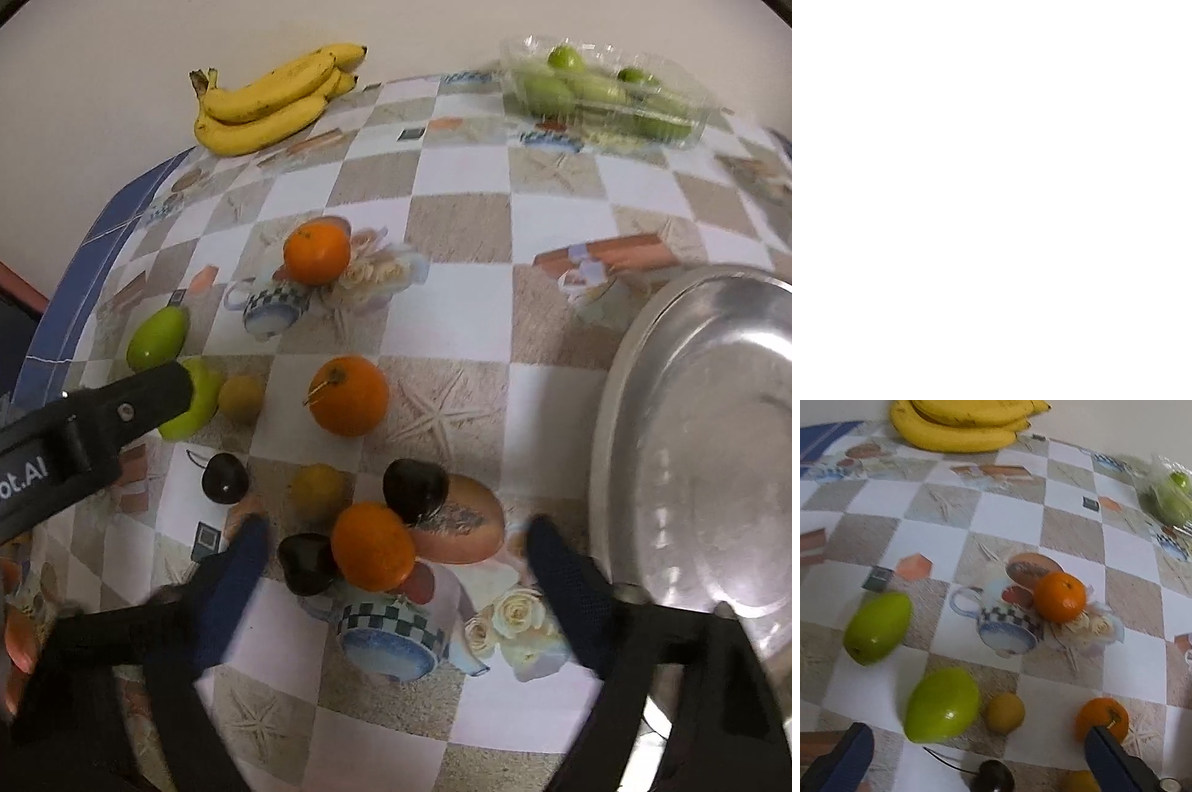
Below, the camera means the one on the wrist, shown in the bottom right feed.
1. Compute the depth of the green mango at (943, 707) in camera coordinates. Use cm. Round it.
15 cm from the camera.
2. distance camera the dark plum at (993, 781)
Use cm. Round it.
Its depth is about 14 cm.
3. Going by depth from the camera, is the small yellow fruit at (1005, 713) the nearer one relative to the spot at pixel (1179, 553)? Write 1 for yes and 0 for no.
1
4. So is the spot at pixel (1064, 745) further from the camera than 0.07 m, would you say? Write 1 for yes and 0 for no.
1
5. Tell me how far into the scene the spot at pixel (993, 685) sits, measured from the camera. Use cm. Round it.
Somewhere near 19 cm.
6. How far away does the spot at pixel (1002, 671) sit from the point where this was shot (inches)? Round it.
Approximately 8 in.
